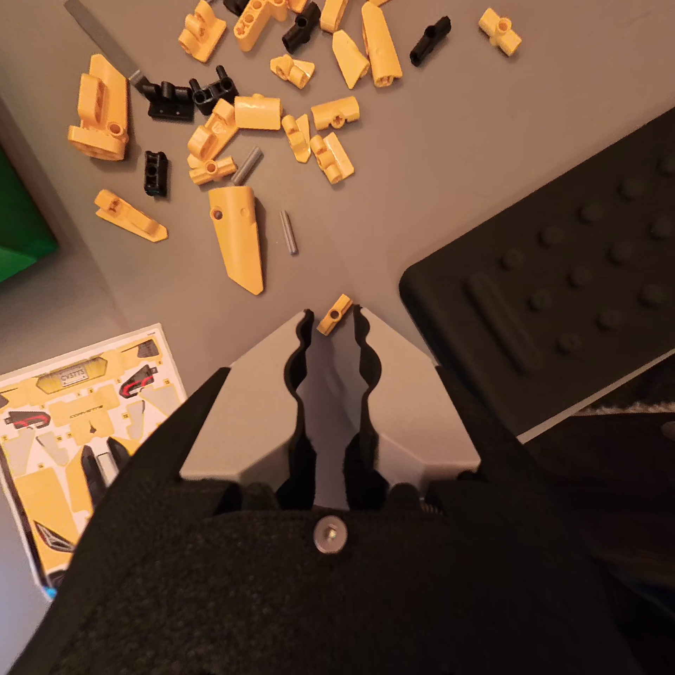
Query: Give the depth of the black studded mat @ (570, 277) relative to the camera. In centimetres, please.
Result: 13.4 centimetres.
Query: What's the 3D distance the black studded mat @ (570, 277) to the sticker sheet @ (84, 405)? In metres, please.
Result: 0.266 metres.
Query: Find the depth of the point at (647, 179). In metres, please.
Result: 0.134 metres.
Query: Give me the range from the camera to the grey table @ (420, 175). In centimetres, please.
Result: 15.7 centimetres.
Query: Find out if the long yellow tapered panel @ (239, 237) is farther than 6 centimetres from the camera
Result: Yes.
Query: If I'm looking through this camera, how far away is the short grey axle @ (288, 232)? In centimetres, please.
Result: 15.4 centimetres.
